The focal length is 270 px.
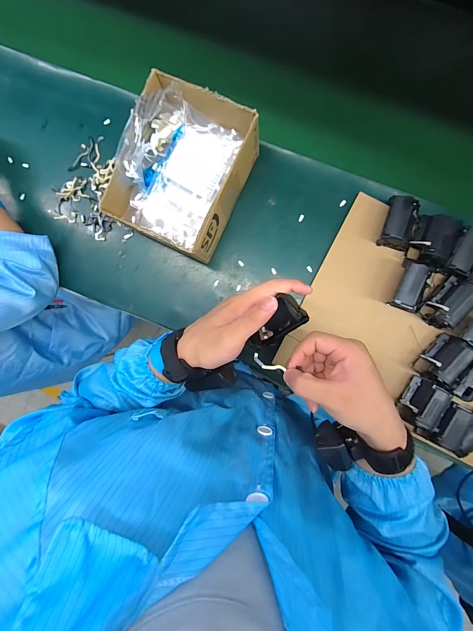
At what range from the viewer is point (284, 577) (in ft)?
0.646

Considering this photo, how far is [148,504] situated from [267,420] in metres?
0.202

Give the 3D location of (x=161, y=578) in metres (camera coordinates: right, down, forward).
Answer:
(-0.045, 0.159, 0.167)

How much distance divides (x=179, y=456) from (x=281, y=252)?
331 millimetres

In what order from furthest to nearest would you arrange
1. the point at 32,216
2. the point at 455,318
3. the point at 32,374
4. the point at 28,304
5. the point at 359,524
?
the point at 32,374, the point at 32,216, the point at 28,304, the point at 455,318, the point at 359,524

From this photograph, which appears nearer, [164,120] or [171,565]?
[171,565]

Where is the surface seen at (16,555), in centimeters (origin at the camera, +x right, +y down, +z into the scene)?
(-14.3, 15.6, 17.8)

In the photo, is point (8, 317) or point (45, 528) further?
point (8, 317)

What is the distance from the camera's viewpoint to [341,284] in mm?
438

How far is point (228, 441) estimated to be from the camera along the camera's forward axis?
30.5cm

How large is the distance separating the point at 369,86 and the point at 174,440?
75.3 centimetres

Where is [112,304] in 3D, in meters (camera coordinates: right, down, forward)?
(-0.215, -0.019, 0.476)

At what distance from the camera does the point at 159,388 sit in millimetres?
346

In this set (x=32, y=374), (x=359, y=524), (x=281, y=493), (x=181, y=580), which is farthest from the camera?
(x=32, y=374)

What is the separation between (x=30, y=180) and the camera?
0.481 metres

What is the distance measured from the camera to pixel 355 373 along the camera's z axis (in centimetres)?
27.1

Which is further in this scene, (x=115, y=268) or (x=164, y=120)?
(x=115, y=268)

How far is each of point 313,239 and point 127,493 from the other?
1.330 feet

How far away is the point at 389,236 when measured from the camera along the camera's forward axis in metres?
0.393

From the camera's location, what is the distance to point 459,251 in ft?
1.256

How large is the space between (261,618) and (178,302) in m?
0.378

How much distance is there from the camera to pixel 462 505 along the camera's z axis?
57.9 centimetres

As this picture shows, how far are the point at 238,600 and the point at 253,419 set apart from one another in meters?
0.206
